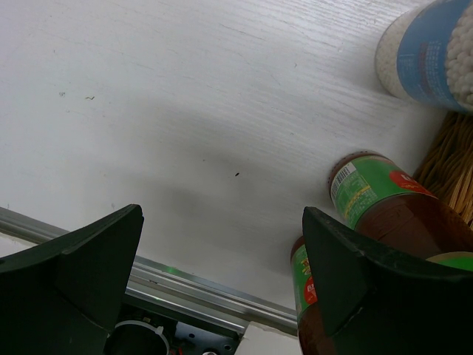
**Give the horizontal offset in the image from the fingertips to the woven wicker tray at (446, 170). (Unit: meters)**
right: 0.148

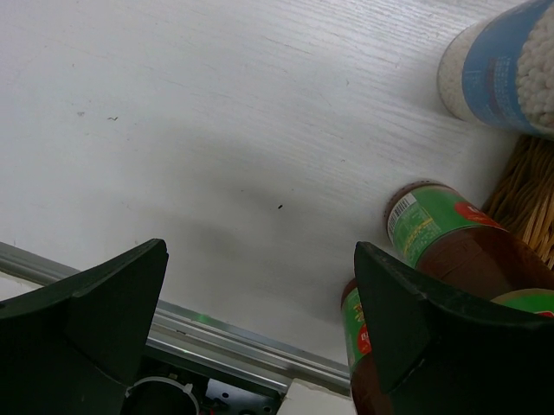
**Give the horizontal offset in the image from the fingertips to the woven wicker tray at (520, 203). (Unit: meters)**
right: 0.151

